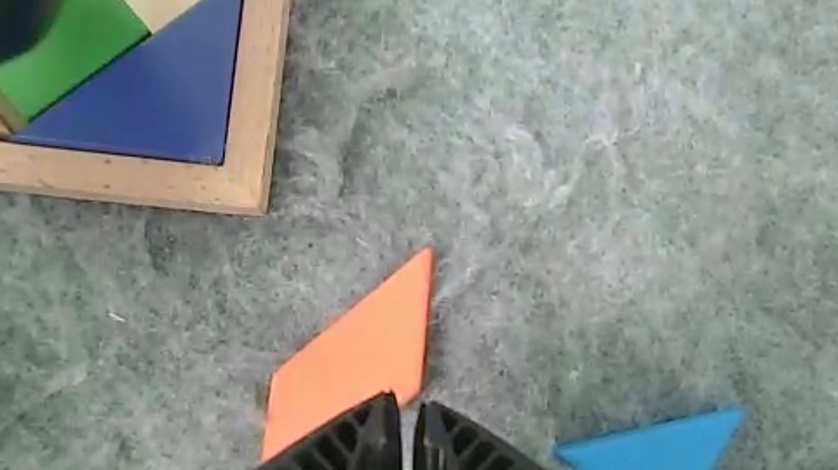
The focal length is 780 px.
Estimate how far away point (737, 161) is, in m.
0.210
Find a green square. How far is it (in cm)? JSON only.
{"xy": [61, 44], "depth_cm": 18.3}
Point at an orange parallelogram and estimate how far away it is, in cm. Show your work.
Pixel: (356, 352)
Opposite edges: (262, 453), (429, 314)
Size in pixels = √((429 − 262)² + (453 − 314)²) = 217 px
Actual size ≈ 5.0 cm
Distance from the camera = focal length × actual size / size in pixels = 780 × 5.0 / 217 = 18.0 cm
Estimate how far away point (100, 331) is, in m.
0.188
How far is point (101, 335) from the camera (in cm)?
18.8
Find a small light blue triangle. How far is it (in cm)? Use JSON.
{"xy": [657, 460], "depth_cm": 19.2}
